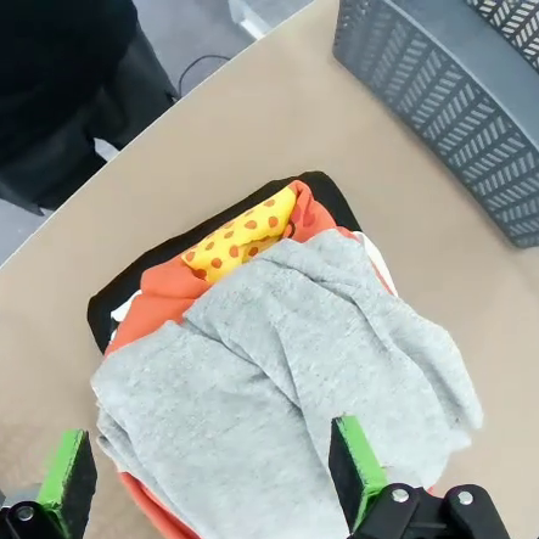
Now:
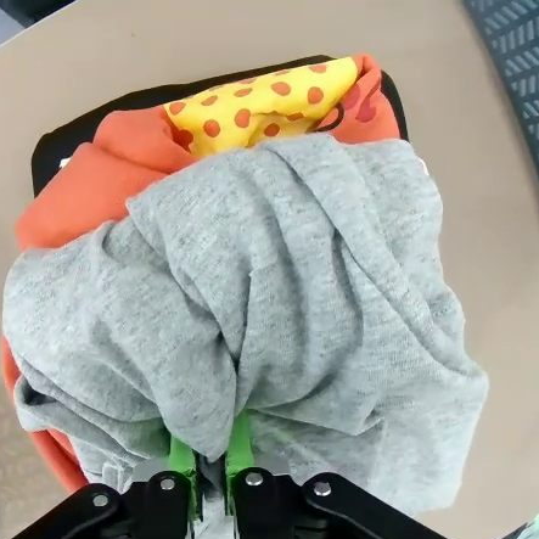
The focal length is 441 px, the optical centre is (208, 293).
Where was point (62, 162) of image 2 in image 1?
[114, 313]
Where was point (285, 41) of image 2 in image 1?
[242, 175]
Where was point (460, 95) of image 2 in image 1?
[385, 162]
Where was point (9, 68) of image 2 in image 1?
[43, 252]
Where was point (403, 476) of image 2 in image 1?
[405, 440]
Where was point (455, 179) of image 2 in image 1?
[404, 229]
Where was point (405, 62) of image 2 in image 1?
[335, 155]
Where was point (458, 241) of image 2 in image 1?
[424, 275]
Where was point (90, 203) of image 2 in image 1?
[150, 331]
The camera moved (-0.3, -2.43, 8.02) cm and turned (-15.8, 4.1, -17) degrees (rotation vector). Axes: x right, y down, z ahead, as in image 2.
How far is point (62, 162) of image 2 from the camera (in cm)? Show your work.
Match in image 1: (114, 313)
Lens distortion: too large to triangulate
Estimated depth ~ 22.2 cm
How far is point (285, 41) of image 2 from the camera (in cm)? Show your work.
Match in image 1: (242, 175)
Lens distortion: too large to triangulate
Estimated depth ~ 25.6 cm
